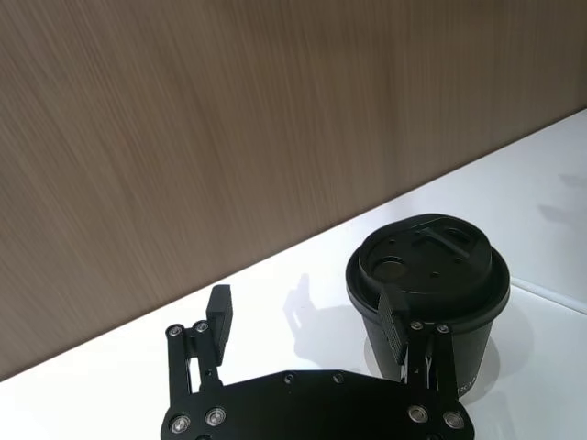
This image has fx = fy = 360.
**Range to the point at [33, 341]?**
Somewhere near 345 mm.

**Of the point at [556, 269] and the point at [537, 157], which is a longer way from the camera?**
That's the point at [537, 157].

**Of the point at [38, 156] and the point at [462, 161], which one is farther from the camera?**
The point at [462, 161] is further away.

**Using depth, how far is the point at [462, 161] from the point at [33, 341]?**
The distance is about 563 mm.

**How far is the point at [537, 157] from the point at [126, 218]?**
Estimated: 529 mm.

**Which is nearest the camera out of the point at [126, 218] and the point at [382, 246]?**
I'd say the point at [382, 246].

